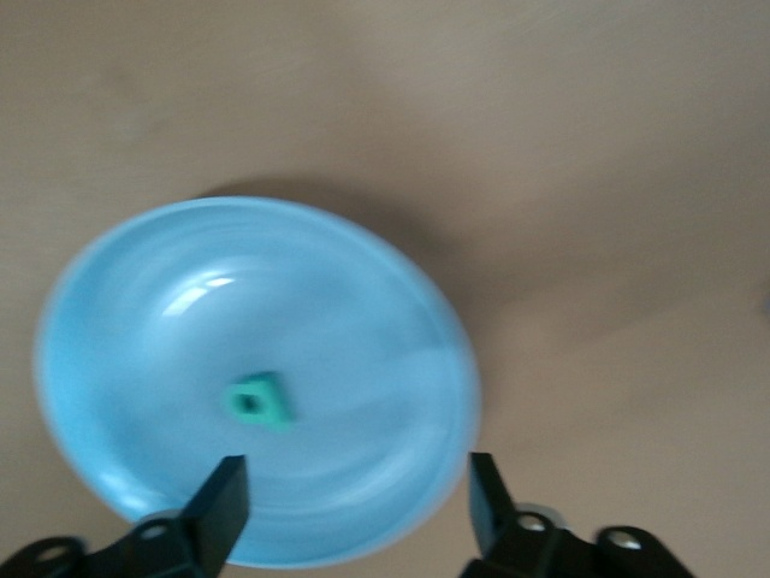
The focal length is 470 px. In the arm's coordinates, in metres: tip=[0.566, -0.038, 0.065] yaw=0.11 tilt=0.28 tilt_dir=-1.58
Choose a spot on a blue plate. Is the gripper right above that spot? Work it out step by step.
Blue plate: pixel (301, 301)
Spot straight below the gripper: (371, 372)
Gap right in the image ≈ -0.031 m
Gap up in the image ≈ 0.037 m
Image right, in the arm's axes = (cos(yaw), sin(yaw)) = (cos(0.11), sin(0.11)) = (0.994, 0.110)
Image up, in the arm's axes = (-sin(yaw), cos(yaw)) = (-0.110, 0.994)
Move = gap right × image right + gap up × image up = -0.031 × (0.994, 0.110) + 0.037 × (-0.110, 0.994) = (-0.035, 0.033) m
Target = tip + move = (0.566, -0.038) + (-0.035, 0.033) = (0.531, -0.005) m
Distance to move = √((-0.035)² + 0.033²) = 0.048 m
Lined up (within 0.02 m)? 0.048 ≥ 0.02, so no
